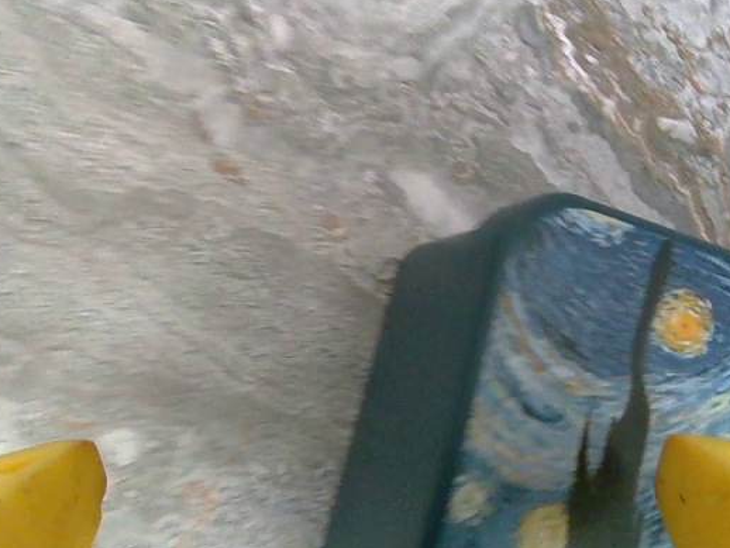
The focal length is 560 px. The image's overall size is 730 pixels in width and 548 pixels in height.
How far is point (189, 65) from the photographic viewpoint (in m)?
0.159

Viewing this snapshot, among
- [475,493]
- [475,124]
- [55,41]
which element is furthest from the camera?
[475,124]

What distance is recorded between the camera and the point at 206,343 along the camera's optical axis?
0.157 meters

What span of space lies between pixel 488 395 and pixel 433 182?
9.4 cm

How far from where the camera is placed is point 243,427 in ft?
0.519

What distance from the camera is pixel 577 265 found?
9.8 cm

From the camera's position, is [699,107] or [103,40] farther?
[699,107]

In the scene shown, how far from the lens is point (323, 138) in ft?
0.548

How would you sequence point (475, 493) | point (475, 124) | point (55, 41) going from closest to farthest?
point (475, 493) → point (55, 41) → point (475, 124)

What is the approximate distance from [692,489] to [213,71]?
153 mm

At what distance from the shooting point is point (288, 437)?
161 millimetres

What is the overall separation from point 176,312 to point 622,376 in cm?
11.4

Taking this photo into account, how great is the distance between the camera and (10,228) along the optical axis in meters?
0.147

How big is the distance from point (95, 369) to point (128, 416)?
16mm

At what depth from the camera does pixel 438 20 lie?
177 millimetres

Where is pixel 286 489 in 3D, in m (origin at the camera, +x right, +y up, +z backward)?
(-0.022, -0.062, -0.160)

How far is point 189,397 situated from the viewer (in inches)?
6.12

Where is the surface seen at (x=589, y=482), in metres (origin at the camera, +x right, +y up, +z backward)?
(0.040, -0.037, -0.098)

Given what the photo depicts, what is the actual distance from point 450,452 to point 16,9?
0.161 meters

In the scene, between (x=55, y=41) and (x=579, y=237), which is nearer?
(x=579, y=237)

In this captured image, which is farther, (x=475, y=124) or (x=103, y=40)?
(x=475, y=124)

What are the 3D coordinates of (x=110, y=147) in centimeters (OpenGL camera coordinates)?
(-7.1, 3.6, -15.4)

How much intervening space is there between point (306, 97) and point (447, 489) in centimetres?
12.0
